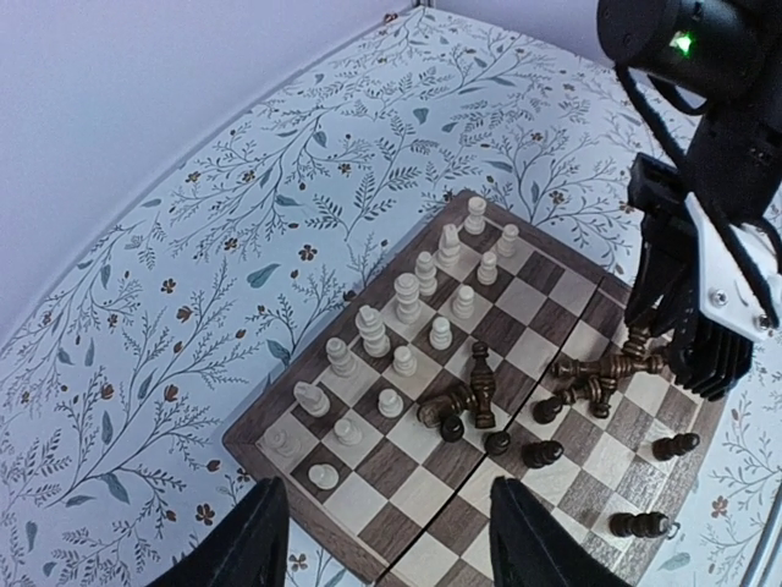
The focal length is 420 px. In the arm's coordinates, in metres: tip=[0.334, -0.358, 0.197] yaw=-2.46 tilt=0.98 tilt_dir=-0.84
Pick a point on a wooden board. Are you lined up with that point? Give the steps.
Wooden board: pixel (403, 520)
Going straight down, the gripper lands at: (408, 505)
Gap right in the image ≈ -0.003 m
Gap up in the image ≈ -0.010 m
Image right, in the arm's axes = (cos(yaw), sin(yaw)) = (cos(-2.46), sin(-2.46)) = (-0.777, -0.630)
Image up, in the arm's axes = (-sin(yaw), cos(yaw)) = (0.630, -0.777)
Move = gap right * image right + gap up * image up = -0.003 * (-0.777, -0.630) + (-0.010) * (0.630, -0.777) = (-0.004, 0.010) m
New position = tip + move = (0.334, -0.358) + (-0.004, 0.010) = (0.330, -0.348) m
Length of the move = sqrt((-0.004)^2 + 0.010^2) = 0.011 m
Lined up (within 0.02 m)? 0.011 < 0.02, so yes
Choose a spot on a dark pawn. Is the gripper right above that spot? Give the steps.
Dark pawn: pixel (679, 445)
Going straight down, the gripper lands at: (408, 505)
Gap right in the image ≈ 0.173 m
Gap up in the image ≈ 0.015 m
Image right, in the arm's axes = (cos(yaw), sin(yaw)) = (cos(-2.46), sin(-2.46)) = (-0.777, -0.630)
Image up, in the arm's axes = (-sin(yaw), cos(yaw)) = (0.630, -0.777)
Move = gap right * image right + gap up * image up = 0.173 * (-0.777, -0.630) + 0.015 * (0.630, -0.777) = (-0.125, -0.121) m
New position = tip + move = (0.334, -0.358) + (-0.125, -0.121) = (0.209, -0.479) m
Length of the move = sqrt((-0.125)^2 + (-0.121)^2) = 0.174 m
Lined up (within 0.02 m)? 0.174 >= 0.02, so no
